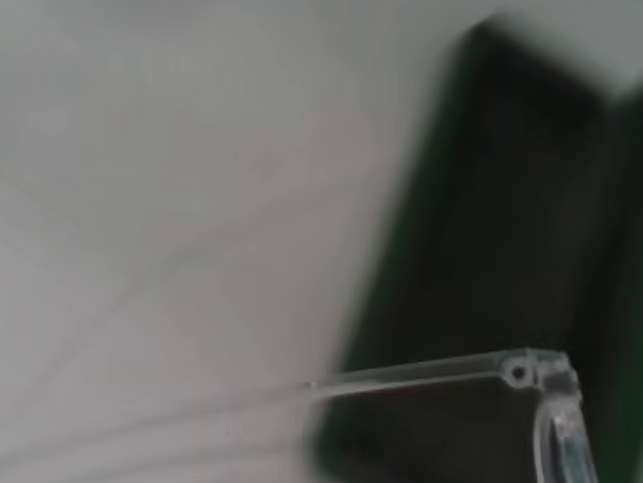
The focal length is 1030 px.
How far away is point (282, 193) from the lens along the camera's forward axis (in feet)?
1.122

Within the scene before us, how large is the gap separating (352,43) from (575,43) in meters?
0.099

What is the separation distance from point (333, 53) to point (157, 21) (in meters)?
0.063

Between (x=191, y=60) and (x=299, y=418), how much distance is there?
121 millimetres

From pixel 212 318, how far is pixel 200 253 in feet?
0.069

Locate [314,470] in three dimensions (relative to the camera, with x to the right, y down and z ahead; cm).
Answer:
(-0.2, 7.2, 32.4)

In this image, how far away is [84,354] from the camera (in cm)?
30.3

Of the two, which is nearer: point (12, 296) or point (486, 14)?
point (12, 296)

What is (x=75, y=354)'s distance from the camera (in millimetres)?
302

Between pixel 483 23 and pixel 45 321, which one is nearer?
pixel 45 321

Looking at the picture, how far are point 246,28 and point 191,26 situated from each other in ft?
0.063

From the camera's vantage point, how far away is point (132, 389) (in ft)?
1.005

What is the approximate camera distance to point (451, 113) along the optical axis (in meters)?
0.378

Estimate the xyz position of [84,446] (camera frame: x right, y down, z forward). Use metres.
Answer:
(-0.068, 0.059, 0.297)

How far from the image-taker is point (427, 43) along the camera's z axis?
1.246 ft

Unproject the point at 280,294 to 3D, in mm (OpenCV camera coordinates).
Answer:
(-13, 17, 333)

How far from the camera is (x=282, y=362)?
32.8cm

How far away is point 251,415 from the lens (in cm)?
32.0

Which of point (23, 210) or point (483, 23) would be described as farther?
point (483, 23)

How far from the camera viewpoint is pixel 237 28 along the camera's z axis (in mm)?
348

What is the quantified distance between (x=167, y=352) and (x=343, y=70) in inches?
4.68
